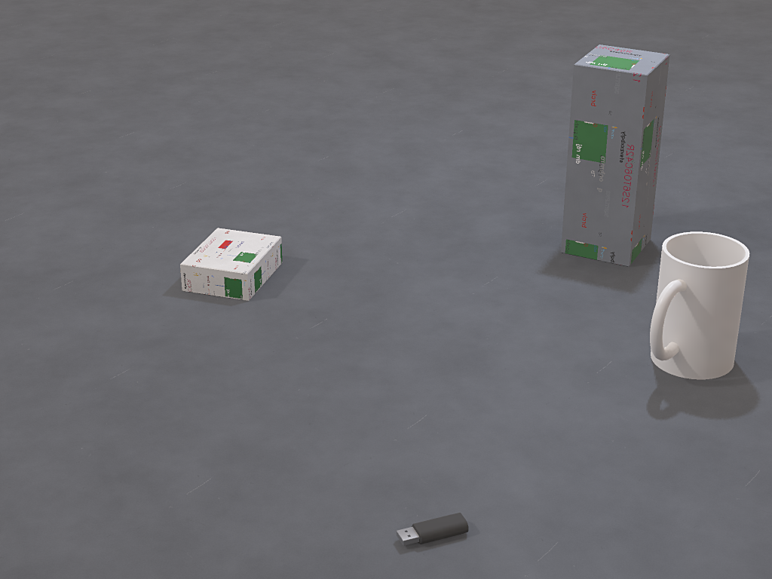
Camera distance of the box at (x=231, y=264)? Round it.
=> 120 cm
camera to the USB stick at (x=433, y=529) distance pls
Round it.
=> 88 cm
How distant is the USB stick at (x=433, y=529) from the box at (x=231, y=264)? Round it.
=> 41 cm
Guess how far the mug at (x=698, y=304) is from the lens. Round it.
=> 104 cm
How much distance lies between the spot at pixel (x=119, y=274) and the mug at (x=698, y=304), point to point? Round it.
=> 54 cm
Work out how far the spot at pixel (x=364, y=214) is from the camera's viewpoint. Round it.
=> 137 cm
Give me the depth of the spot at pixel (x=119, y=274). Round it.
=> 124 cm
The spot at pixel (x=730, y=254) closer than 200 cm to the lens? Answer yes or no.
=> yes
